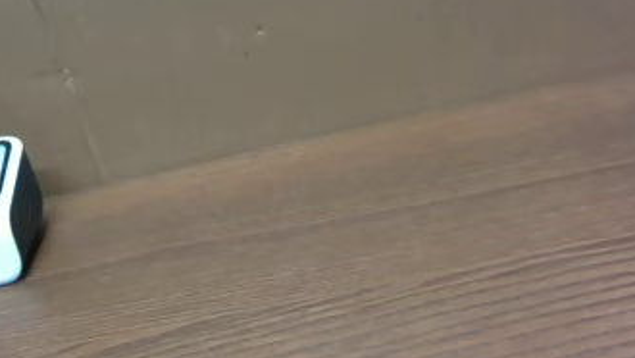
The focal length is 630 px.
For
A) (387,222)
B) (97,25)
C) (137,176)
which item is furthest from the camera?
(137,176)

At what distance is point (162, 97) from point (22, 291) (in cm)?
23.1

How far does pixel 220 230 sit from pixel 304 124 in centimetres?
17.5

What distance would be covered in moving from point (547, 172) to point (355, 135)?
0.18 meters

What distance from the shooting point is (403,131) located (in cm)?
60.6

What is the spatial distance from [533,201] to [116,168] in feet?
1.29

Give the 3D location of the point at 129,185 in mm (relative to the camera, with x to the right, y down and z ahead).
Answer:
(-190, 7, 611)

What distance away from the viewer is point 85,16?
0.55 m

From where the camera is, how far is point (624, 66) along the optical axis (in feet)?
2.14

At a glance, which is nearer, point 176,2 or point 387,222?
point 387,222

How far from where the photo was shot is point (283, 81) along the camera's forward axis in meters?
0.61

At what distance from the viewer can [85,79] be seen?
1.906ft

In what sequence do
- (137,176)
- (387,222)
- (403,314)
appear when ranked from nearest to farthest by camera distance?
(403,314) → (387,222) → (137,176)

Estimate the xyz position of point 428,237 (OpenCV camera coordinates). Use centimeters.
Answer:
(7.3, 4.0, 44.8)

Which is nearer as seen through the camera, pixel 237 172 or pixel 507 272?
pixel 507 272

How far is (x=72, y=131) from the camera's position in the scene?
1.977 ft

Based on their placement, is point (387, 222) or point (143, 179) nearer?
point (387, 222)

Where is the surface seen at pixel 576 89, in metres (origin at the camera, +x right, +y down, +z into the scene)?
(0.232, -0.082, 0.620)

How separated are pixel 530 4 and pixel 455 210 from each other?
0.806 ft

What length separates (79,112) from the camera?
0.59m

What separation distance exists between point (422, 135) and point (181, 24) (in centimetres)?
24.4

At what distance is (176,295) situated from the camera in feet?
1.42

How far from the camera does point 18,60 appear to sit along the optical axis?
22.15 inches
